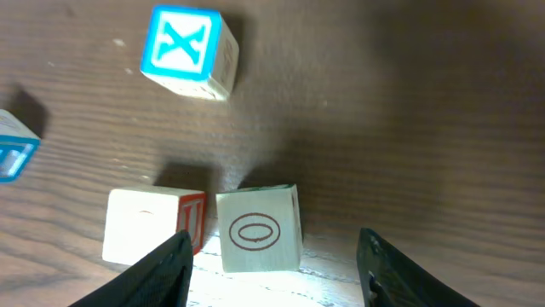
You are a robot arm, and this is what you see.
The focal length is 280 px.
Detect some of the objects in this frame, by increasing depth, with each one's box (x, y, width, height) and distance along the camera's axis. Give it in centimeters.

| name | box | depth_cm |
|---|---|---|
| wooden toy block | [216, 184, 86, 88] | 10.2 |
| wooden toy block | [102, 186, 103, 79] | 10.9 |
| wooden toy block | [141, 5, 97, 96] | 11.1 |

